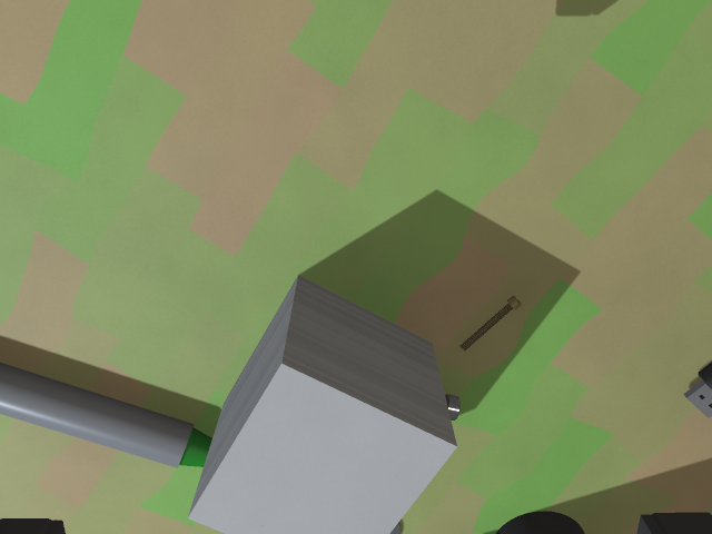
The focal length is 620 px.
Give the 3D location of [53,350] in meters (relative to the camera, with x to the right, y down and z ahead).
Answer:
(-0.114, 0.032, 0.236)

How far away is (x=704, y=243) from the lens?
8.74 inches

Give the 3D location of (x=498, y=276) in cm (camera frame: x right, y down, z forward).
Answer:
(5.2, 0.3, 22.6)

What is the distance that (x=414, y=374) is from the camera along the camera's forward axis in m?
0.206

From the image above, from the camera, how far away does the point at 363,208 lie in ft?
0.708

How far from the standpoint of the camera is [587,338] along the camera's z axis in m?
0.237

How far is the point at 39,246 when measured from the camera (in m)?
0.220

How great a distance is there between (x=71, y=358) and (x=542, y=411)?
0.605 feet

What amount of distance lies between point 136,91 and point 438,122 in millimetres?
98

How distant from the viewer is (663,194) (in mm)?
215

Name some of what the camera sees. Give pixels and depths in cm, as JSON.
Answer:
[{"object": "bolt", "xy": [492, 322], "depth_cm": 23.0}, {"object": "marker", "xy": [100, 418], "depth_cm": 23.0}, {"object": "block", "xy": [326, 425], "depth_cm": 17.8}]

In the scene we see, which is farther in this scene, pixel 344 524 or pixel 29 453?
pixel 29 453

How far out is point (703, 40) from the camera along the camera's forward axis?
19.6 centimetres

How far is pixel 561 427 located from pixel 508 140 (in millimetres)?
121

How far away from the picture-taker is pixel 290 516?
19.1 centimetres

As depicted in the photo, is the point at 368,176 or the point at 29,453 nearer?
the point at 368,176

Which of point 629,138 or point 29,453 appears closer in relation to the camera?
point 629,138

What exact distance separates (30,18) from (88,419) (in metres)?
0.138
